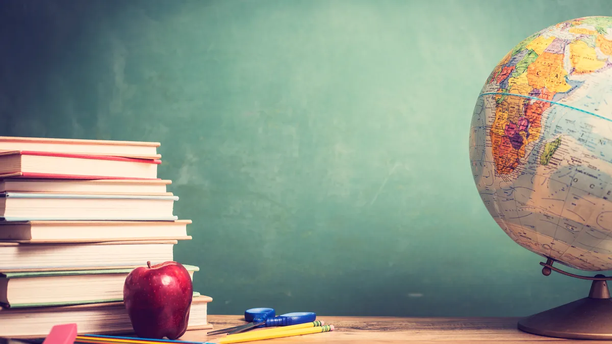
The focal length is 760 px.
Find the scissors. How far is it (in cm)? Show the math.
Position in the image: (267, 320)
Endpoints: (207, 334), (315, 314)
Span in the image = √((315 - 207)² + (334 - 314)²) = 110 px
Actual span ≈ 13.1 cm
Distance = focal length · actual span / span in the image = 760 · 13.1 / 110 = 90.5 cm
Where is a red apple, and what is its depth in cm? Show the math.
Position in the image: (158, 300)
Endpoints: (157, 338), (160, 263)
Span in the image = √((160 - 157)² + (338 - 263)²) = 75 px
Actual span ≈ 7.8 cm
Distance = focal length · actual span / span in the image = 760 · 7.8 / 75 = 79.0 cm
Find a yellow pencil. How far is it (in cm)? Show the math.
Position in the image: (274, 335)
Endpoints: (219, 341), (333, 327)
Span in the image = √((333 - 219)² + (341 - 327)²) = 115 px
Actual span ≈ 12.6 cm
Distance = focal length · actual span / span in the image = 760 · 12.6 / 115 = 83.3 cm
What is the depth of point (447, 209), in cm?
108.4
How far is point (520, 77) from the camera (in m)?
0.82
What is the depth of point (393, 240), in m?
1.08
